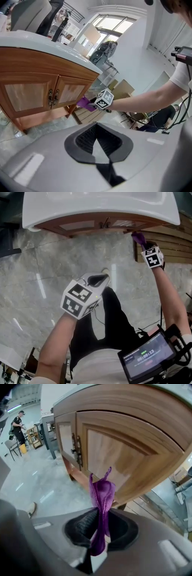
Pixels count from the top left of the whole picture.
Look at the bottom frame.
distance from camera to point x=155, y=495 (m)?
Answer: 0.427 m
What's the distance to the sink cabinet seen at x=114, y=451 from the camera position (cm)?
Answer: 13.2 cm
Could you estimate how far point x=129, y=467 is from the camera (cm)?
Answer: 12.7 cm
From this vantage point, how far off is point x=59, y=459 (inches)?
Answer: 39.8 in
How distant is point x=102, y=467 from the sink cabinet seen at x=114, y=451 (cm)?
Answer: 7.6 cm
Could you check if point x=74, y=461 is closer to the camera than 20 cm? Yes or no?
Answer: no
